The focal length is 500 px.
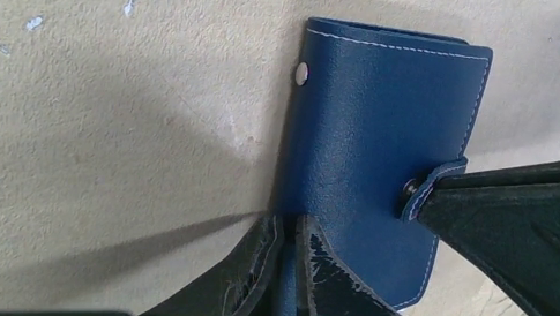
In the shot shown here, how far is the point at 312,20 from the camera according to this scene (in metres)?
0.14

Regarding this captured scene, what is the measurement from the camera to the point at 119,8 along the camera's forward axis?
11.5 centimetres

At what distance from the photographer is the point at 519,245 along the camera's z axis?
14.7cm

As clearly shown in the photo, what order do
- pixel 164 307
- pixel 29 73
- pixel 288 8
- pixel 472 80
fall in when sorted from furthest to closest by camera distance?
pixel 472 80, pixel 288 8, pixel 29 73, pixel 164 307

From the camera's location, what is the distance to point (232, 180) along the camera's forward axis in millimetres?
150

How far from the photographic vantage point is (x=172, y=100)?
13.1 cm

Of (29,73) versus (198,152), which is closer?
(29,73)

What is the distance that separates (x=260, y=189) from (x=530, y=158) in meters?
0.16

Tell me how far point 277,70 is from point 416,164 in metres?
0.06

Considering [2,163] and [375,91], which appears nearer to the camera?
[2,163]

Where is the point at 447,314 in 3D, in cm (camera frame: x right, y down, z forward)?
(8.7, 8.1, 25.3)

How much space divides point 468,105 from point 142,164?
4.37 inches

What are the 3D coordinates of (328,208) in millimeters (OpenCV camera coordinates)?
(16, 16, 158)

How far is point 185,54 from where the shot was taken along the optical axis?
128 millimetres

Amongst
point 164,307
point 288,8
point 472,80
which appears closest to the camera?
point 164,307

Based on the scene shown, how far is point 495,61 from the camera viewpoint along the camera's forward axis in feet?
0.65

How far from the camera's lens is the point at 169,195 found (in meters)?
0.14

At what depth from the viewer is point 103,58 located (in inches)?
4.63

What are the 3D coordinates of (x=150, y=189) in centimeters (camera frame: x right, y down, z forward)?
(-3.5, 0.9, 13.7)

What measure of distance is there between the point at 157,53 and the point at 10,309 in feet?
0.24

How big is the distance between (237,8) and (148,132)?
0.130 ft

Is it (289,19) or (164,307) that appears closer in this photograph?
(164,307)

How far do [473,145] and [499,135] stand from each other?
0.057ft
